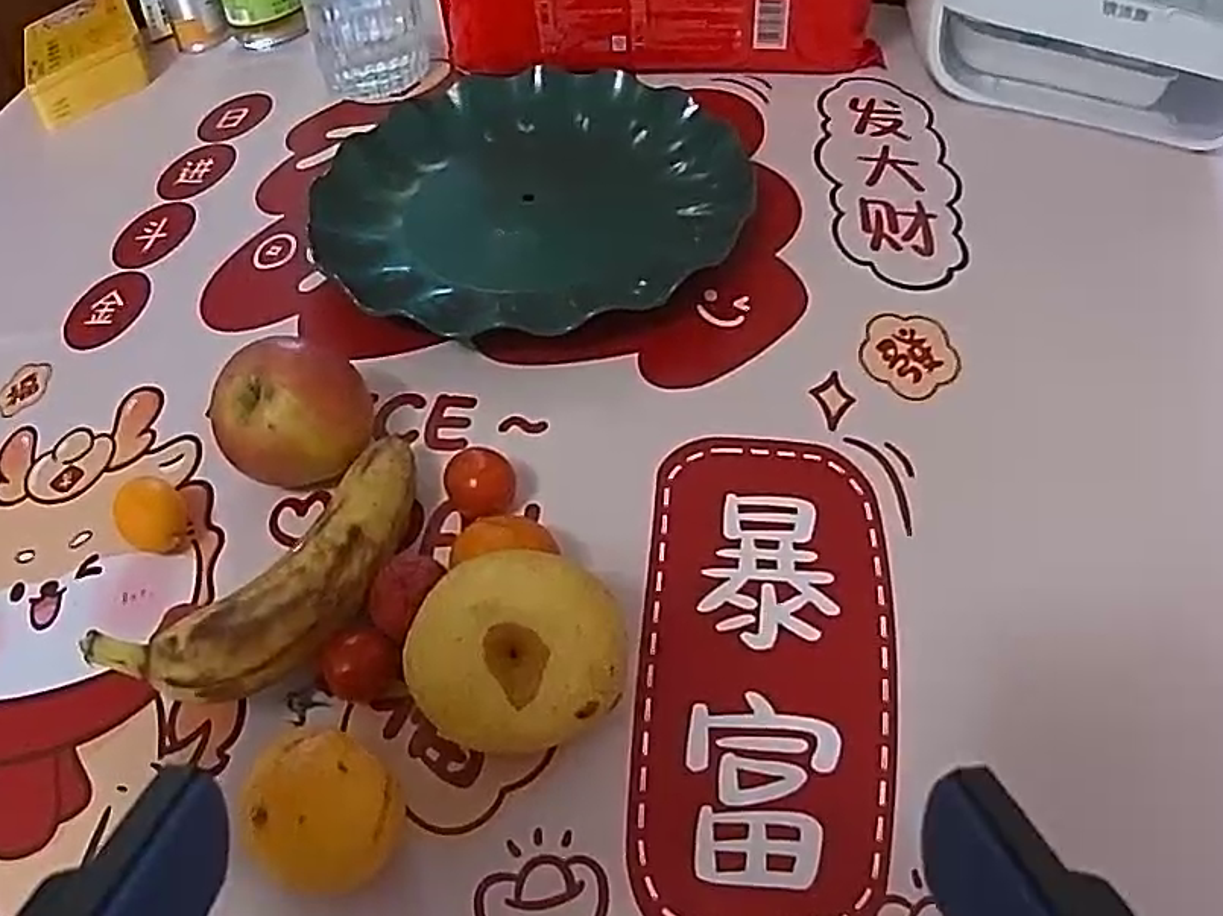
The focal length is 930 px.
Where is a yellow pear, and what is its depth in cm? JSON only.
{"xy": [515, 646], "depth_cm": 28.8}
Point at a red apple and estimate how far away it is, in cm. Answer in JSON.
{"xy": [287, 406], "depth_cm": 35.2}
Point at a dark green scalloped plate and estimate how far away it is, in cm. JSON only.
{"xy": [550, 199], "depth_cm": 48.5}
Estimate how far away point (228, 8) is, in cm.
62.4
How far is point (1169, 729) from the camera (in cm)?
30.1
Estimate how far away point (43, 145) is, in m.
0.613
